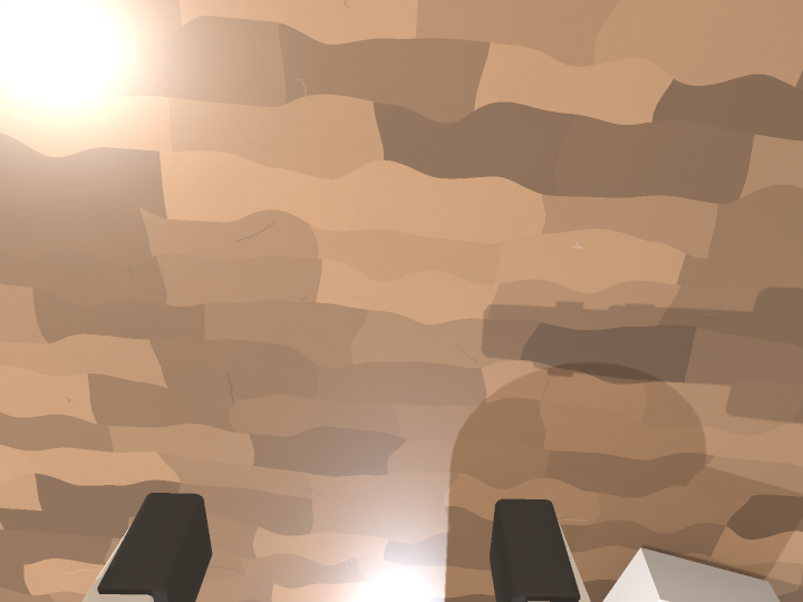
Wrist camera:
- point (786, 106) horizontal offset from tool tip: 9.7 cm to the right.
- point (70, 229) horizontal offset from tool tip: 8.0 cm to the left.
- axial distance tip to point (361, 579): 8.0 cm.
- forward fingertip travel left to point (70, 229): 8.0 cm.
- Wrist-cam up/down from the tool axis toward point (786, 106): Up.
